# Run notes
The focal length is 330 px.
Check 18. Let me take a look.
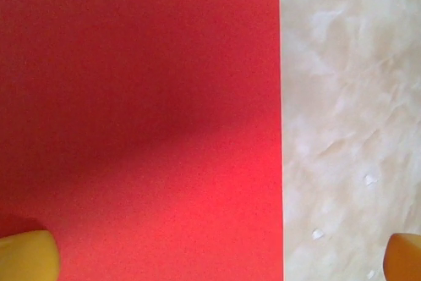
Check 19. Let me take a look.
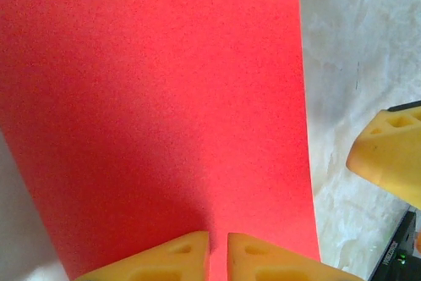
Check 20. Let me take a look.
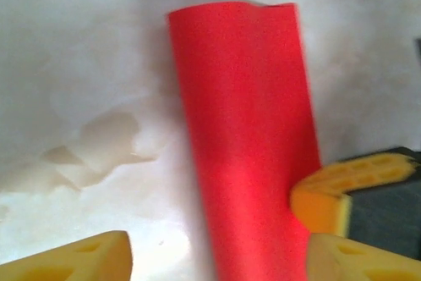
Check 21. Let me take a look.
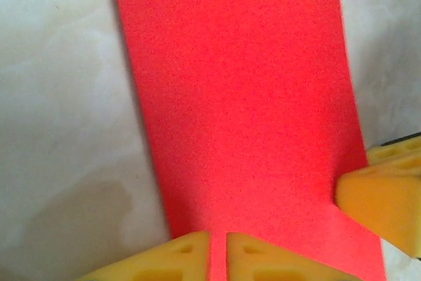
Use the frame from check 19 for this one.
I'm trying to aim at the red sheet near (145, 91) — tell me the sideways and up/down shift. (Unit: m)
0.017 to the left, 0.046 up

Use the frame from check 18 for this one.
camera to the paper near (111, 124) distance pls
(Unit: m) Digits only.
0.099

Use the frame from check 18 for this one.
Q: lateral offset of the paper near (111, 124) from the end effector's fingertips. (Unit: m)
0.032 to the left

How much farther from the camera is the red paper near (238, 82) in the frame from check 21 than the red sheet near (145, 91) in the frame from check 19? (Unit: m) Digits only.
0.029

